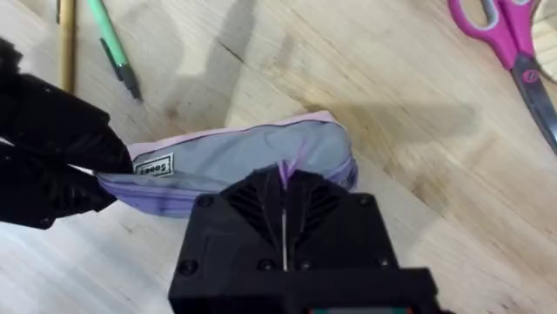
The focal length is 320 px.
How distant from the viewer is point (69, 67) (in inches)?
12.46

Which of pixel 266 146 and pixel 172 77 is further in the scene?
pixel 172 77

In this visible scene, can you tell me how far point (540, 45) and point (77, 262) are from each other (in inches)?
19.71

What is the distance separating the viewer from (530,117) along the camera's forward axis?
294mm

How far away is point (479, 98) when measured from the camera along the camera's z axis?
0.296m

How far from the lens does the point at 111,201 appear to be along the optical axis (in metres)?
0.253

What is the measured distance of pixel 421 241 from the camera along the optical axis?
314 mm

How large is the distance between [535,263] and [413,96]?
0.202 metres

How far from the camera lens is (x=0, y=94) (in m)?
0.179

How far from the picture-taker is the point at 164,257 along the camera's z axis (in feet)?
1.099

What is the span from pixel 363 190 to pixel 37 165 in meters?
0.261

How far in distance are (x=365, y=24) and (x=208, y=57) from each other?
15.1 centimetres

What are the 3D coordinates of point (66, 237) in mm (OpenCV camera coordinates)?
(-231, 91, 340)

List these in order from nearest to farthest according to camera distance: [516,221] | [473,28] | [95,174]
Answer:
1. [95,174]
2. [473,28]
3. [516,221]

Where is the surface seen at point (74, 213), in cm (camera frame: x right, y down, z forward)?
(-14.9, 4.3, 22.8)

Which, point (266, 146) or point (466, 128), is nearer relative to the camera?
point (266, 146)

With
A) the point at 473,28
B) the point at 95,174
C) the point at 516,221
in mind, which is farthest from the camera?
the point at 516,221

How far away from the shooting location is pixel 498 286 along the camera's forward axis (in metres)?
0.313

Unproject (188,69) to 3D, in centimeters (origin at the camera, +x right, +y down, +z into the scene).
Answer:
(-9.2, -8.1, 31.2)

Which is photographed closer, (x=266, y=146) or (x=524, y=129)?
(x=266, y=146)

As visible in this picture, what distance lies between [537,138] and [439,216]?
114 mm

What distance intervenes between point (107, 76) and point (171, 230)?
169mm

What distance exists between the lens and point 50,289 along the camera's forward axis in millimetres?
348
